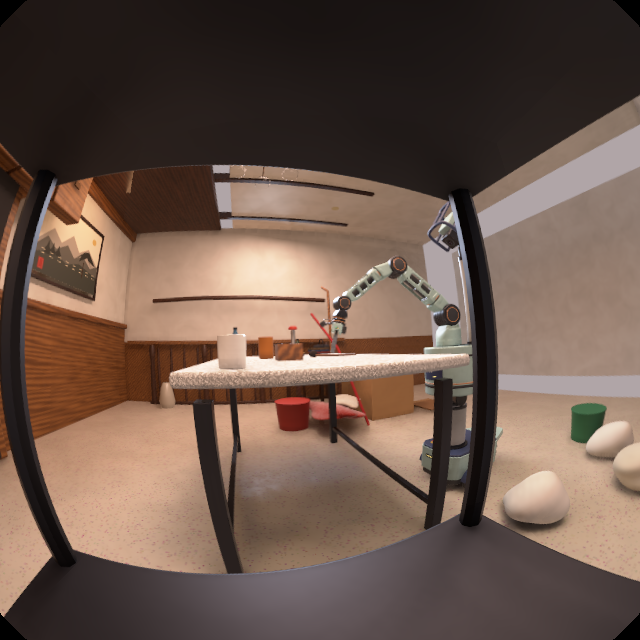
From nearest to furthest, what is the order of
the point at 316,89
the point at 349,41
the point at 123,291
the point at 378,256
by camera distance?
the point at 349,41 → the point at 316,89 → the point at 123,291 → the point at 378,256

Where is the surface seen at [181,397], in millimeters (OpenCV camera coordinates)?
(-2263, 1266, 3738)

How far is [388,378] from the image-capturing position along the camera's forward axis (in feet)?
9.396

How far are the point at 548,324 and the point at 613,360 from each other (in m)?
1.572

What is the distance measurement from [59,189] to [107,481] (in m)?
2.307

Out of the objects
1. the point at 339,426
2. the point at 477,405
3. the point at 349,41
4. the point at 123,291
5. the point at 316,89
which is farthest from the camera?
the point at 123,291

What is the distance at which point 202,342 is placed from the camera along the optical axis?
3.854 meters

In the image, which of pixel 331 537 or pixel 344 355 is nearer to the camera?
pixel 331 537

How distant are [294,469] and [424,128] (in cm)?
191.4

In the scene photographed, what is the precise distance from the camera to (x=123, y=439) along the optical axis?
1.809 meters

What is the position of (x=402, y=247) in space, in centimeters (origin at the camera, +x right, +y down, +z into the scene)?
(174.6, -153.5, 520.9)

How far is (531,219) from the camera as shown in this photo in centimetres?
383.1

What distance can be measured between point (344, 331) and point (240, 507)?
109.9cm

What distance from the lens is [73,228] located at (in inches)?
74.00

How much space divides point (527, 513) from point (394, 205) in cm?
406.8

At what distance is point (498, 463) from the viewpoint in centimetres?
127.2

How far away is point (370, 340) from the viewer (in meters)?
4.751

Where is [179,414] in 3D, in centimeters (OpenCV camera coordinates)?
(-187.5, 126.1, 299.0)

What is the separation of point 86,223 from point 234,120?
3648mm

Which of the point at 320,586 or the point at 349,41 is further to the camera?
the point at 320,586

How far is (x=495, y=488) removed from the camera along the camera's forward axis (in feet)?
3.305

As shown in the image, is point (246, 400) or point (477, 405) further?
point (246, 400)

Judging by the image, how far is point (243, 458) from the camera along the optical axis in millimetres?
1788
